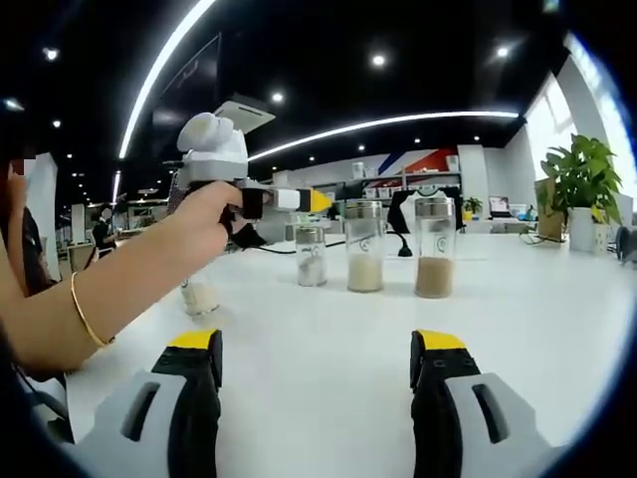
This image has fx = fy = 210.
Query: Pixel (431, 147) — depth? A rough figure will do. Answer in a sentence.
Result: The picture puts pixel (431, 147) at a depth of 426 cm.
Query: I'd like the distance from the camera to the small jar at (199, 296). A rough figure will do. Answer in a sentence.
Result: The small jar at (199, 296) appears at a camera distance of 21 cm.
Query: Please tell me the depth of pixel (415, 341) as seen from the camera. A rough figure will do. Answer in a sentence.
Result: In camera coordinates, pixel (415, 341) has a depth of 9 cm.
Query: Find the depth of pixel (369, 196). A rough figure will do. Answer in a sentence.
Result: Along the camera's viewing axis, pixel (369, 196) is 518 cm out.
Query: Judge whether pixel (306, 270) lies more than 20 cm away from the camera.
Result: yes
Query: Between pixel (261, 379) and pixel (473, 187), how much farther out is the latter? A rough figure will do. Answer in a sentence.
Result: The distance from the camera to pixel (473, 187) exceeds that to pixel (261, 379) by 354 cm.
